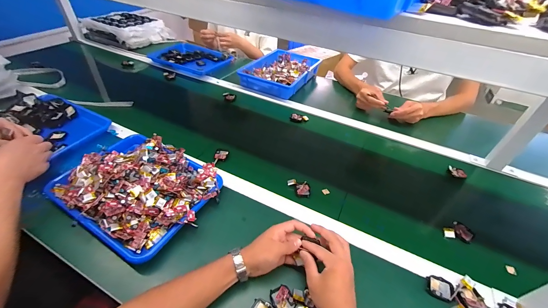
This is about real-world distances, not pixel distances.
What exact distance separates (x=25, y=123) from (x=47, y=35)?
4.156 feet

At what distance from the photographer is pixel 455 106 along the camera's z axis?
89.4cm

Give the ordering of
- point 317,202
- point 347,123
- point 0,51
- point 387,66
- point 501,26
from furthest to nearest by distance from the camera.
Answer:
point 0,51 → point 387,66 → point 347,123 → point 317,202 → point 501,26

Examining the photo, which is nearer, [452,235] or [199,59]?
[452,235]

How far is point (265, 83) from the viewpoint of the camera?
3.111 feet

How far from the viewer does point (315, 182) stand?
25.39 inches

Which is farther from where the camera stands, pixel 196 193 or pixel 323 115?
pixel 323 115

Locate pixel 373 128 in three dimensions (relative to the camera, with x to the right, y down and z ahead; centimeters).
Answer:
(32.2, -8.4, 79.2)

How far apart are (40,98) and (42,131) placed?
0.417 feet

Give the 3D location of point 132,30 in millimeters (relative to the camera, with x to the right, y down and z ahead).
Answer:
(-657, -573, 1138)

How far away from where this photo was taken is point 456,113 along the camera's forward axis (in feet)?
3.022

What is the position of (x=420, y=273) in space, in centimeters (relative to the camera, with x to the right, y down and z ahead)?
(28.1, 22.8, 46.7)

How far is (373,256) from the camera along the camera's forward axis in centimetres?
49.8

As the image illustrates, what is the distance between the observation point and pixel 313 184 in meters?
0.634

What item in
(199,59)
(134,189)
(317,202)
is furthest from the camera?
(199,59)

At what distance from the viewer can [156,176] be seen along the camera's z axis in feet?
1.746

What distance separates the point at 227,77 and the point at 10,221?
821 millimetres

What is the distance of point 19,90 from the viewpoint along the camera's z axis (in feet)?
2.771

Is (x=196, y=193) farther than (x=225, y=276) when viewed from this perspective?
Yes

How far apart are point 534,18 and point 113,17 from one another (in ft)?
5.085

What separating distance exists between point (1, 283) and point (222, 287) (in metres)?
0.381

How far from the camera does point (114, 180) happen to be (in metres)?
0.514

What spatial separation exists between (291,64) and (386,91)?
43.8 cm
